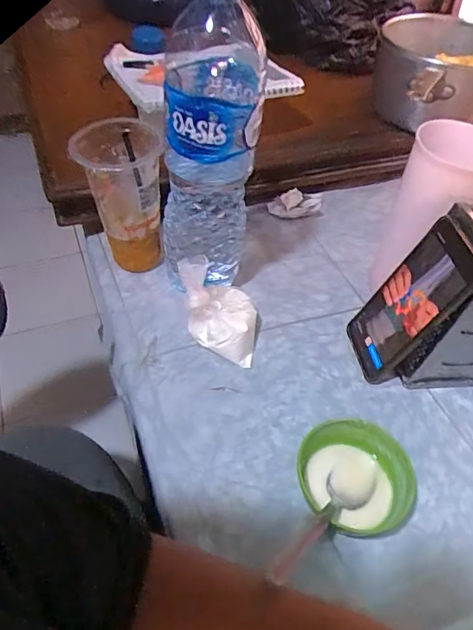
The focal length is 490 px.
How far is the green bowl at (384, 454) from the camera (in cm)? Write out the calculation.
Opposite edges: (298, 478), (416, 478)
True size parallel to the image plane ≈ 9.8 cm
Apparent size = 416 - 298 = 118 px
Distance from the camera = focal length × true size / apparent size = 490 × 9.8 / 118 = 40.7 cm
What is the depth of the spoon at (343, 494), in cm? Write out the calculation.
Opposite edges: (362, 458), (278, 586)
True size parallel to the image plane ≈ 11.7 cm
Apparent size = √((362 - 278)² + (586 - 458)²) = 153 px
Distance from the camera = focal length × true size / apparent size = 490 × 11.7 / 153 = 37.5 cm
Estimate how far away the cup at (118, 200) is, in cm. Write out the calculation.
Opposite edges: (97, 121), (158, 265)
True size parallel to the image plane ≈ 17.1 cm
Apparent size = √((158 - 97)² + (265 - 121)²) = 156 px
Distance from the camera = focal length × true size / apparent size = 490 × 17.1 / 156 = 53.7 cm
